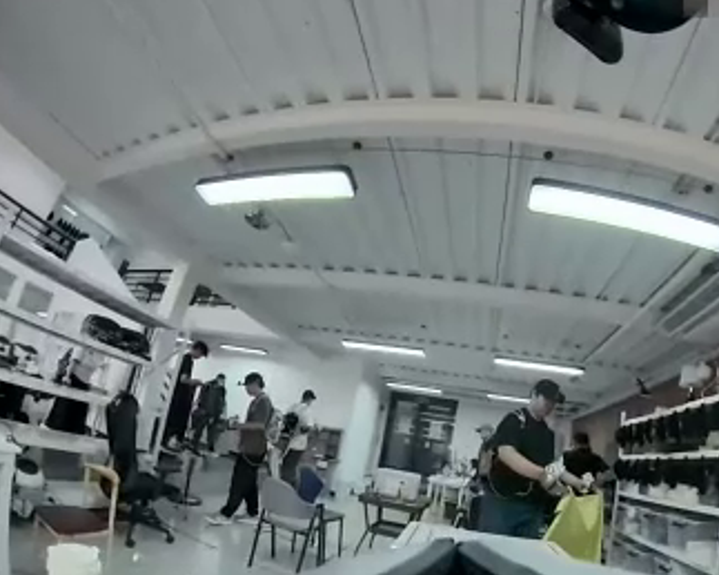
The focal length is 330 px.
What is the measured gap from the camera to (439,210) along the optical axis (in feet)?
8.374

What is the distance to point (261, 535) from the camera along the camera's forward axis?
2763mm

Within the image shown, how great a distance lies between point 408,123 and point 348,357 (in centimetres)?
356.0

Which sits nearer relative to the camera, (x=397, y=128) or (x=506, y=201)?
(x=397, y=128)

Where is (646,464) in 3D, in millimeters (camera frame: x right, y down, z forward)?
(2695, 1585, 2119)

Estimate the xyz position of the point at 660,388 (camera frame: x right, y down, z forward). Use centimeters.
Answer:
(366.1, 107.3, 294.2)

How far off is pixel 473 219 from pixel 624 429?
297.4 cm

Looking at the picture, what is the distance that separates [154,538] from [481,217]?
366.2cm

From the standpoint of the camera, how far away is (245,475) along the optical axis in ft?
10.681

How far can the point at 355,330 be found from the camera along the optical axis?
485.2 centimetres

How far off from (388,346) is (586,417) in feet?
10.316

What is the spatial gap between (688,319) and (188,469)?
558.5cm

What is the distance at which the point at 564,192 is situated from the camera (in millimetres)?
1513

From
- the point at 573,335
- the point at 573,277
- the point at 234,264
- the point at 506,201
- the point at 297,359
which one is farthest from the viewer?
the point at 297,359

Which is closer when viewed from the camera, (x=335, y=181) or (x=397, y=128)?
(x=397, y=128)

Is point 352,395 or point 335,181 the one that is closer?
point 335,181

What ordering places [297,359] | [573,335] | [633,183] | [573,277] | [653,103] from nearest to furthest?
[653,103], [633,183], [573,277], [573,335], [297,359]

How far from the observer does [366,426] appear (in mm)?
4494

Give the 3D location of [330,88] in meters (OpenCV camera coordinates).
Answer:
(-0.197, -1.111, 1.889)

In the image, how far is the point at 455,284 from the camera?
3359 millimetres

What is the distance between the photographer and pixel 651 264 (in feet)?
7.023

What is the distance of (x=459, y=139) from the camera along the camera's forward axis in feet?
6.369

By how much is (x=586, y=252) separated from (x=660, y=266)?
0.661 metres
